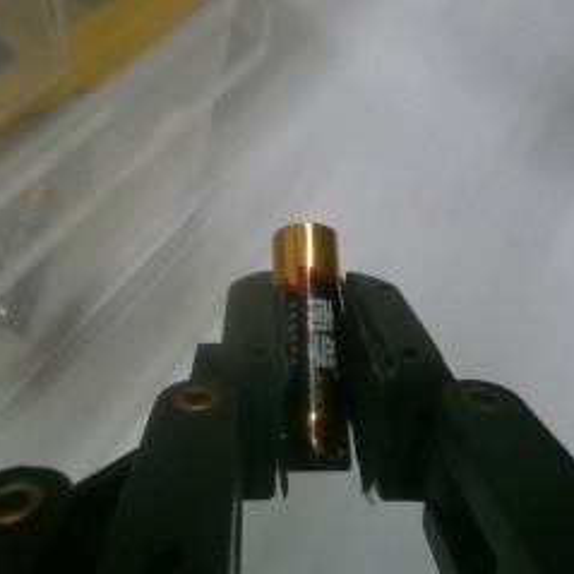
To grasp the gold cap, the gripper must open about 11 mm.
